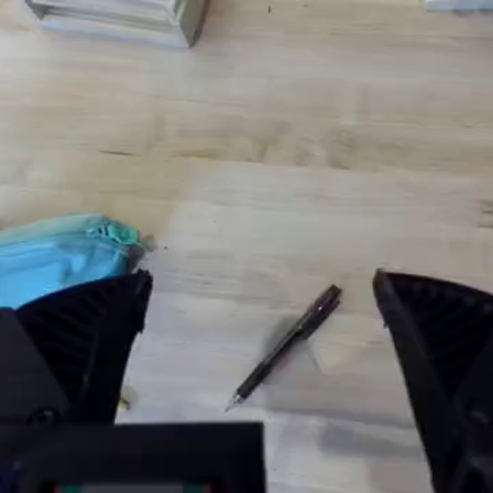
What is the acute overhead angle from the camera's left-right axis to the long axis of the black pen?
47 degrees
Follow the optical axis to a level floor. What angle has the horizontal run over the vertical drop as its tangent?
16 degrees
